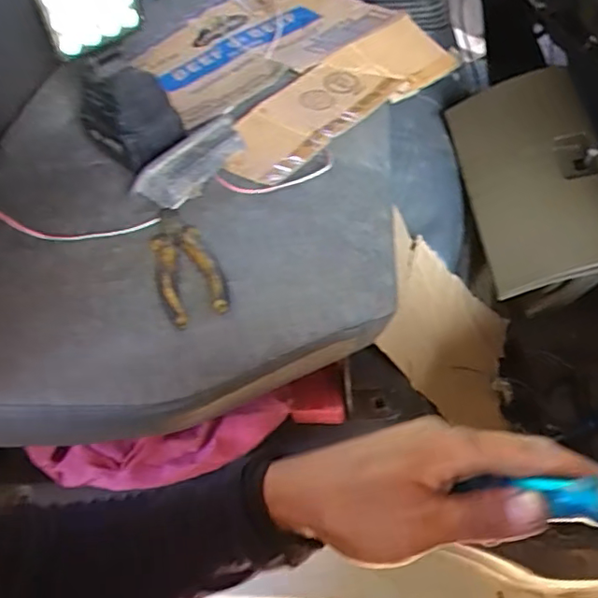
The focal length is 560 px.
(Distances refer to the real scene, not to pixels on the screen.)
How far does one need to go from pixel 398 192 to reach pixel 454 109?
177 mm

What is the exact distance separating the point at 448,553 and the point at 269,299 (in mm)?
362

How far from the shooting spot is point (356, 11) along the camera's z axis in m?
0.87

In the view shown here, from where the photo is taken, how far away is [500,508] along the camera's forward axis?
272 millimetres

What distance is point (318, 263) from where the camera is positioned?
523 mm

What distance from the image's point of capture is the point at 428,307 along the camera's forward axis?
800mm

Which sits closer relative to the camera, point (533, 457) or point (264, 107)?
point (533, 457)

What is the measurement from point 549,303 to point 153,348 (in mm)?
658

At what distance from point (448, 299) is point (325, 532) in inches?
23.58

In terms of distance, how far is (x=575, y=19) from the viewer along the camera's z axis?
93.3 centimetres

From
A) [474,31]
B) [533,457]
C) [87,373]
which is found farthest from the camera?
[474,31]

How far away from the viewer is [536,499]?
27.2 cm

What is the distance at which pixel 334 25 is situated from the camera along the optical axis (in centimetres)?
85.8

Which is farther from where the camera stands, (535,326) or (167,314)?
(535,326)

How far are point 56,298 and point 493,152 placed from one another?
0.68 m

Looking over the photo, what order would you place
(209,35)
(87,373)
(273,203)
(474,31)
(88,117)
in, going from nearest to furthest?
(87,373) < (273,203) < (88,117) < (209,35) < (474,31)

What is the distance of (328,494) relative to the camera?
0.28 metres

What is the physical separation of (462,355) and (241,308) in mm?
463

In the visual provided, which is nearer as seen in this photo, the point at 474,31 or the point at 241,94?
the point at 241,94

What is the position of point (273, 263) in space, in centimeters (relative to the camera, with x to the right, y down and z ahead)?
(-2.4, -3.3, 51.9)

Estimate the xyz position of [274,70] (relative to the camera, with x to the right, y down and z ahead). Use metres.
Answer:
(-0.034, -0.314, 0.768)

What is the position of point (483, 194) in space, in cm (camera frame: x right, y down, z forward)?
(29.6, -16.7, 89.8)

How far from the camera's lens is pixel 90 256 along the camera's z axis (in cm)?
55.1
